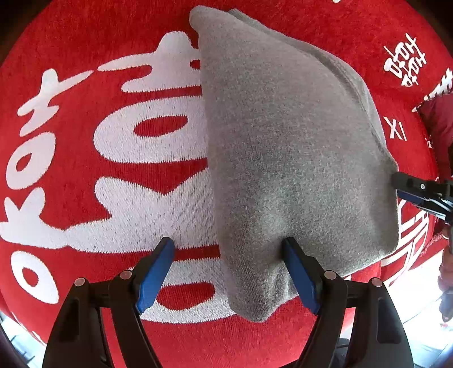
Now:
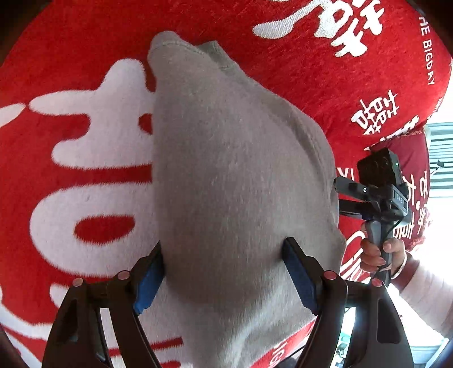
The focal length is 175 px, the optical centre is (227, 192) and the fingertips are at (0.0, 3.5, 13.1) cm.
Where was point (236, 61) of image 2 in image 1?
[257, 19]
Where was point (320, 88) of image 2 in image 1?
[339, 36]
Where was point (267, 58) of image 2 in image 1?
[279, 14]
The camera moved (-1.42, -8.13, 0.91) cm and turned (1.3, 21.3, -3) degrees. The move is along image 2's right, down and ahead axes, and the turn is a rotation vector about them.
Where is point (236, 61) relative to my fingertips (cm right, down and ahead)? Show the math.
In image 1: (257, 19)
Lens distortion: too large to triangulate
Depth by eye: about 13.9 cm
Right of the camera: about 0.9 cm
Down from the camera: about -13.1 cm
From the fingertips = (right, down, depth) - fingertips = (0.9, -13.1, 13.9) - (0.0, 3.5, 13.1) = (0.9, -16.6, 0.8) cm
Between the fingers? no
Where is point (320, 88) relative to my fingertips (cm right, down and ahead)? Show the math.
In image 1: (339, 36)
Lens distortion: too large to triangulate
Depth by eye: about 19.3 cm
Right of the camera: about 13.4 cm
Down from the camera: about -15.0 cm
From the fingertips = (right, down, depth) - fingertips = (13.4, -15.0, 19.3) - (0.0, 3.5, 13.1) = (13.4, -18.5, 6.2) cm
Between the fingers? no
